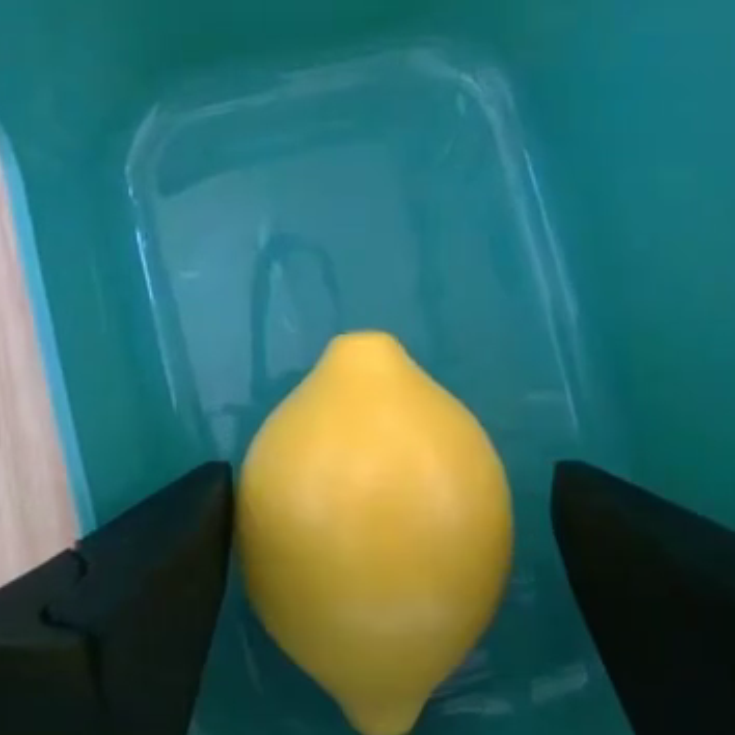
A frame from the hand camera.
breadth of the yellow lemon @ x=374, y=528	4.5 centimeters
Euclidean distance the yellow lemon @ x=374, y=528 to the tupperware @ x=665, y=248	6.6 centimeters
